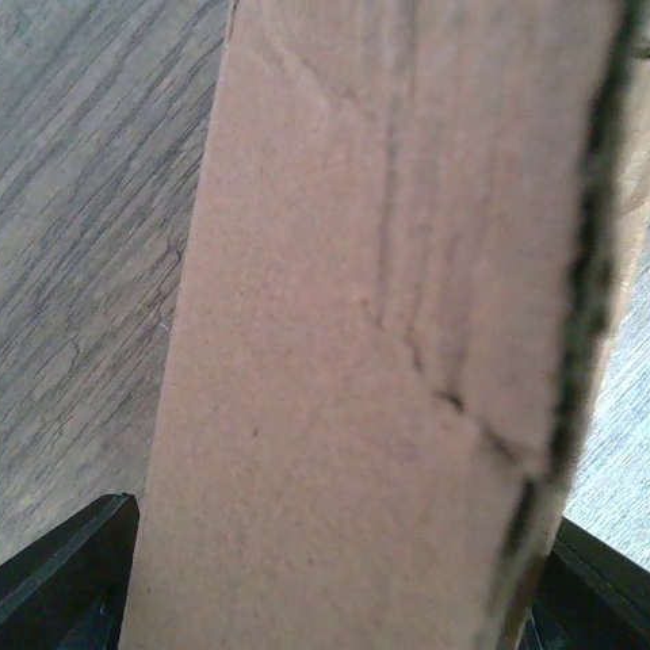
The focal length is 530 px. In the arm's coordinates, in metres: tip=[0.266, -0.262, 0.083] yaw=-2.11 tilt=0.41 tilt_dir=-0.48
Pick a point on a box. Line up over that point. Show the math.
Box: at (348, 340)
Where the gripper would land: (314, 522)
Error right in the image ≈ 0.005 m
Error up in the image ≈ 0.034 m
Image right, in the arm's axes = (cos(yaw), sin(yaw)) = (cos(-2.11), sin(-2.11)) = (-0.513, -0.858)
Image up, in the arm's axes = (-sin(yaw), cos(yaw)) = (0.858, -0.513)
Move = error right × image right + error up × image up = 0.005 × (-0.513, -0.858) + 0.034 × (0.858, -0.513) = (0.027, -0.022) m
Goal = tip + move = (0.266, -0.262) + (0.027, -0.022) = (0.293, -0.284) m
Distance to move = √(0.027² + (-0.022)²) = 0.035 m
Lined up to begin with (within 0.02 m)? 0.035 ≥ 0.02, so no
